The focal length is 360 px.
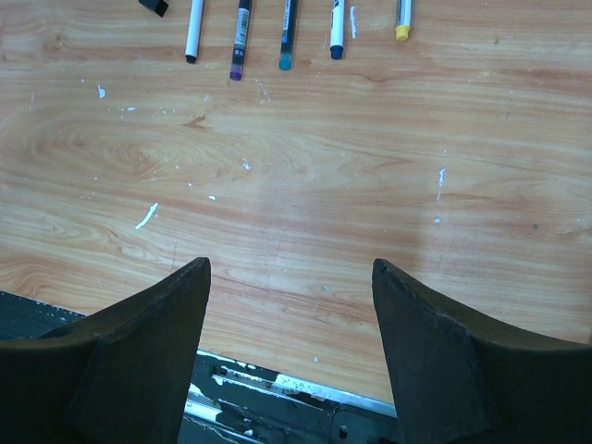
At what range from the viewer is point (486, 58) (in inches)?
10.20

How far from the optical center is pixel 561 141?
245 mm

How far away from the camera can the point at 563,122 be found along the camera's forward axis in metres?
0.24

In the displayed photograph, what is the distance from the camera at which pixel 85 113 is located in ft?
1.19

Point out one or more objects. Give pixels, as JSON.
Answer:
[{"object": "black pen cap", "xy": [154, 6]}]

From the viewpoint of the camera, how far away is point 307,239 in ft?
0.97

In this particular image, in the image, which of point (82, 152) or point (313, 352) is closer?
point (313, 352)

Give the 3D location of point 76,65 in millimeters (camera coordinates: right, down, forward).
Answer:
(-224, -159, 367)

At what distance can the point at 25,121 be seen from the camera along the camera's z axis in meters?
0.39

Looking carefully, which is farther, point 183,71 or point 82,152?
point 82,152

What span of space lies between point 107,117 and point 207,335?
23.4cm

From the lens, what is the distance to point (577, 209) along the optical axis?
242 millimetres

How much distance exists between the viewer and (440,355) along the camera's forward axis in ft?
0.27

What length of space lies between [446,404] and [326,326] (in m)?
0.22

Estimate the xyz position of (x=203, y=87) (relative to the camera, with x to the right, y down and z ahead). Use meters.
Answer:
(-0.082, -0.120, 0.325)

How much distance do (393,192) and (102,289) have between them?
29.3cm

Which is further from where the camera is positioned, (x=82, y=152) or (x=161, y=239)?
(x=82, y=152)

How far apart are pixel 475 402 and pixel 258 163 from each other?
0.26 m
